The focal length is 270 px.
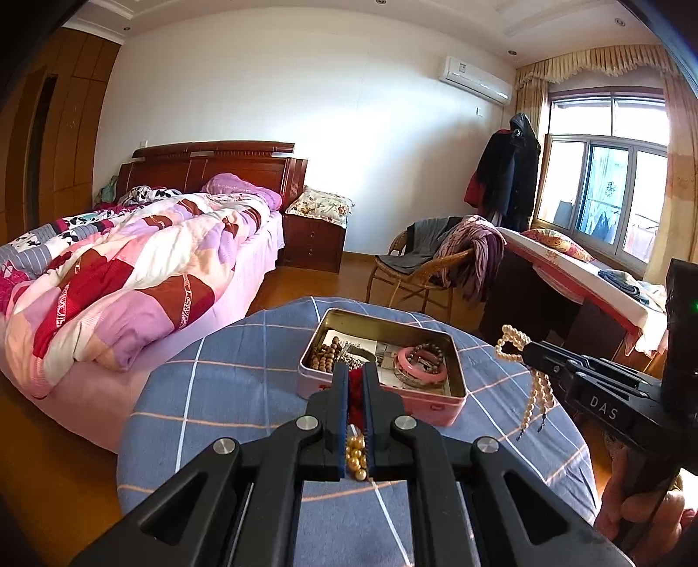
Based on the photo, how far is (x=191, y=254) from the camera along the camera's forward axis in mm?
745

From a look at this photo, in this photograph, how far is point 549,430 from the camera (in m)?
0.267

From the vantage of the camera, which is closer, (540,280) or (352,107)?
(540,280)

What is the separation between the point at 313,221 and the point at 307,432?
2.162 meters

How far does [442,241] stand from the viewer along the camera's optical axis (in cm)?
142.5

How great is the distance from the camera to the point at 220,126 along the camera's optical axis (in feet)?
6.344

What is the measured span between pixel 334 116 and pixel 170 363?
99.02 inches

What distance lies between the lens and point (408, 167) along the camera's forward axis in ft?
7.651

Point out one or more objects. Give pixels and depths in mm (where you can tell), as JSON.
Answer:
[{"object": "red cord bracelet", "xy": [356, 393]}, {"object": "pink bangle", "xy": [418, 372]}, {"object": "round worktop", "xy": [227, 384], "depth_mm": 282}]

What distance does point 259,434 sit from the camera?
239mm

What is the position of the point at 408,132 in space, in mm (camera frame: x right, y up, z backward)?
(545, 1617, -2177)

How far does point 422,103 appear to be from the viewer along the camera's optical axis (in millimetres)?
2041

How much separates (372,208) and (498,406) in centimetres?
239.4

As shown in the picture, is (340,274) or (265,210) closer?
(265,210)

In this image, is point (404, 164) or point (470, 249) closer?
point (470, 249)

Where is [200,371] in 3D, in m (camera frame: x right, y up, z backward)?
(-0.184, -0.086, -0.281)

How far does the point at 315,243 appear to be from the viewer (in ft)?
7.162

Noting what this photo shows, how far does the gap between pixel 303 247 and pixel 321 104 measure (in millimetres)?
1388
